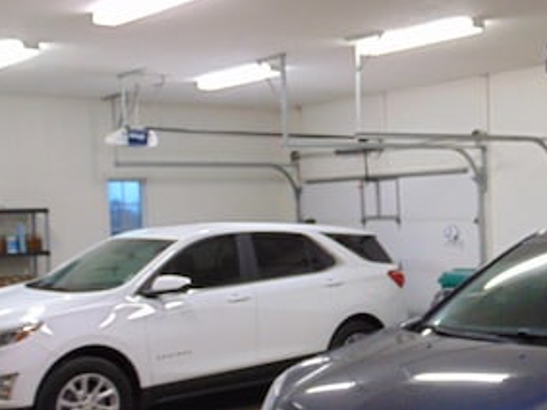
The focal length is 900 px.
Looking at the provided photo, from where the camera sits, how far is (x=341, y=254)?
763 centimetres

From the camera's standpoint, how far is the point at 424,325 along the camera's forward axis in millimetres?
3691

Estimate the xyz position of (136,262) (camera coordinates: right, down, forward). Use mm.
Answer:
(-1010, 433, 6888)

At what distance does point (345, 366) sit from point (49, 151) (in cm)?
795

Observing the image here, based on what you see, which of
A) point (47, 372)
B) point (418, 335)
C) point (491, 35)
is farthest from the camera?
point (491, 35)

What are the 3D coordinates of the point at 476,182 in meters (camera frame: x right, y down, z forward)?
(2.21, -0.25, 9.63)

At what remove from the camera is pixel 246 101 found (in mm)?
11478

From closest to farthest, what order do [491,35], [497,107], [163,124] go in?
[491,35]
[497,107]
[163,124]

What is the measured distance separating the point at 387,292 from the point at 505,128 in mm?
2685

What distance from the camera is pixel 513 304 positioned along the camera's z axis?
3.53m

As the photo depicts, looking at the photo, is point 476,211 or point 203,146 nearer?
point 476,211

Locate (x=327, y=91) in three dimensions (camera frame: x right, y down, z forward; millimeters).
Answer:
(667, -1359, 10971)

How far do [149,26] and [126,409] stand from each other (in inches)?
111

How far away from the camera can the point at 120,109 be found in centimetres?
1098

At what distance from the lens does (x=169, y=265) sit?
6.76 meters

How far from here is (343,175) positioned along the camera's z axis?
11616 mm

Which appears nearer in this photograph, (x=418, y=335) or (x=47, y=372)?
(x=418, y=335)

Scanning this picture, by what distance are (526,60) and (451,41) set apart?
144 cm

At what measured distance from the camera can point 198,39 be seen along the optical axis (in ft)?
24.8

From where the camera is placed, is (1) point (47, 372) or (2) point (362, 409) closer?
(2) point (362, 409)

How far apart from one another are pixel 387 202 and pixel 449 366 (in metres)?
7.99

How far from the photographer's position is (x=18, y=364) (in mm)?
5981

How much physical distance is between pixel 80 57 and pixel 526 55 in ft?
13.4
